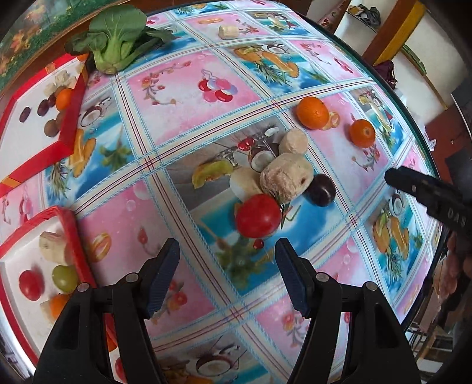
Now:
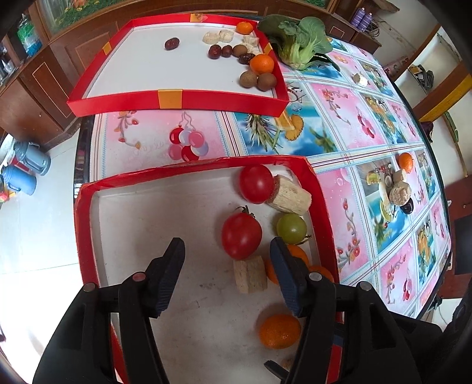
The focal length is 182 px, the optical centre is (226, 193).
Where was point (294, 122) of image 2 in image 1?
[86, 149]
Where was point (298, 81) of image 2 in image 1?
[113, 86]
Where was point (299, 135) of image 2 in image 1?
[86, 165]
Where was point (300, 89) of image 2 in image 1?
[109, 98]
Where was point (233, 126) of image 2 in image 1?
[43, 184]
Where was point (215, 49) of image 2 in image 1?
[41, 106]
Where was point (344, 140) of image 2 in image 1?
[153, 134]
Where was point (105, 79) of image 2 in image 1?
out of view
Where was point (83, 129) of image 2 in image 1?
out of view
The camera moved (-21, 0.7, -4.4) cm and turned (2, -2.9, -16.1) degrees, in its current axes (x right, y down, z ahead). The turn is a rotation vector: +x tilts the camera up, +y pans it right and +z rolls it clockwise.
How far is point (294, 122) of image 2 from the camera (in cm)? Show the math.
Same point in image 1: (86, 149)
Lens distortion: too large to triangulate
Estimated depth ≈ 20.2 cm
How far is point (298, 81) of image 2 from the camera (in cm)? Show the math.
Same point in image 1: (113, 86)
Lens distortion: too large to triangulate
Estimated depth ≈ 23.0 cm
